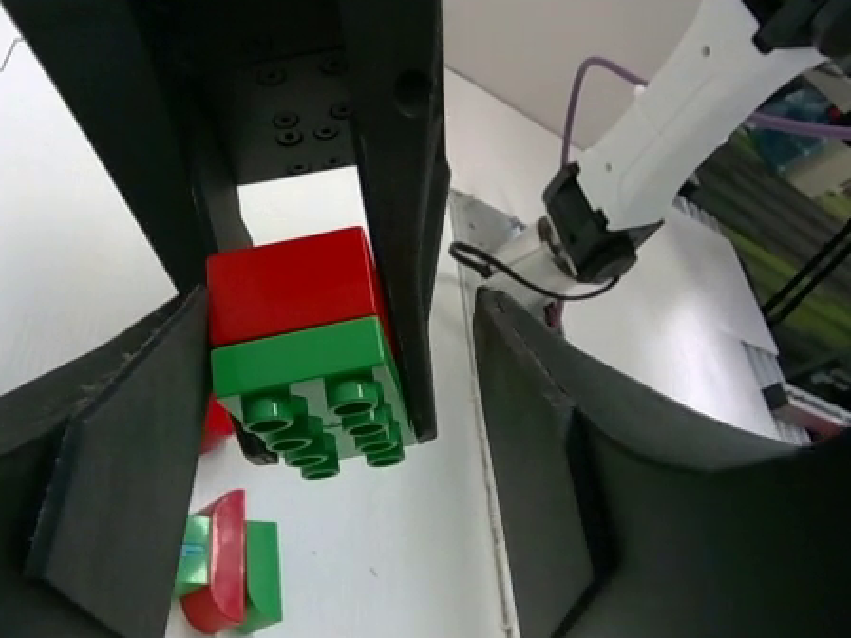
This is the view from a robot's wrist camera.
Please say which is closer to the gripper's fingertips: the green lego near (x=316, y=394) or the green brick near (x=264, y=593).
1. the green brick
2. the green lego
2. the green lego
Relative to the red block near (x=295, y=285), where is the green lego near (x=316, y=394) along the camera's left/right, up/down and forward/back axes?
right 0.4 centimeters, down 2.0 centimeters, back 0.3 centimeters
